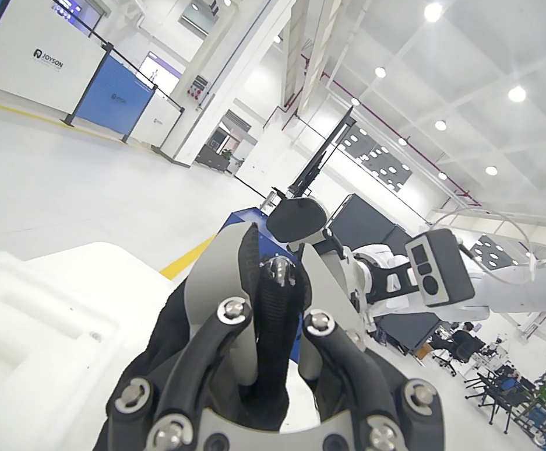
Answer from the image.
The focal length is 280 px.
<question>What depth would a depth sensor at the camera report for the surface at 457,104? A rough figure will do. Say it as you would aloud.</question>
<answer>Five hundred thirty-three centimetres.</answer>
<question>Find the depth of the surface at 379,181. A rough figure will do. Say it as you would aloud.</question>
<answer>Seven hundred forty-one centimetres.</answer>
<question>Give an estimate of the distance between the surface at 293,116 and the surface at 119,355. A rough figure will do. Say it as you would aloud.</question>
<answer>Eight hundred twenty-one centimetres.</answer>
<question>Please compare the surface at 119,355 and the surface at 263,184 and say which is nearer to the camera.</question>
<answer>The surface at 119,355.</answer>
